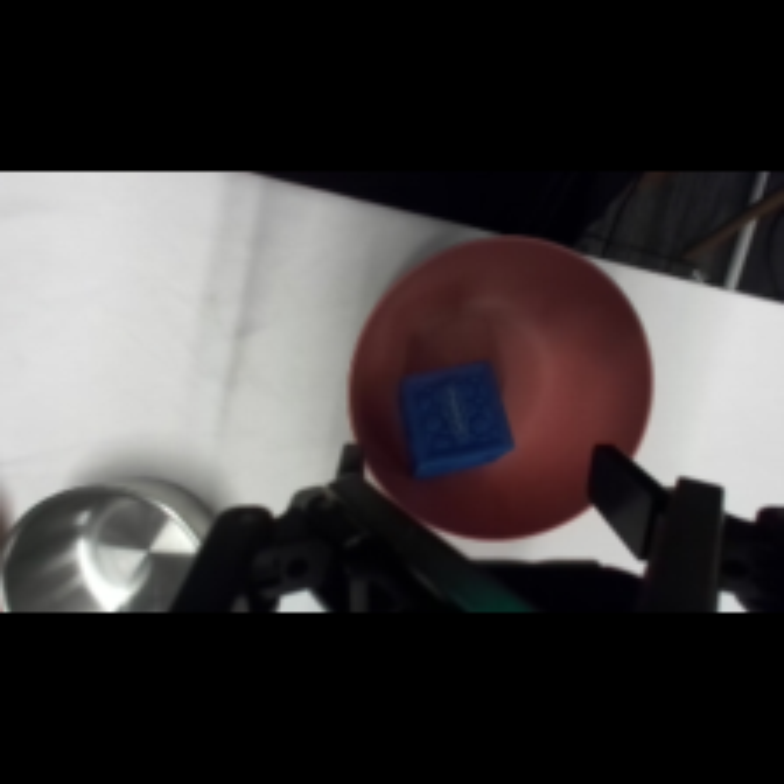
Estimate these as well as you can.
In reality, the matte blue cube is 59 mm wide.
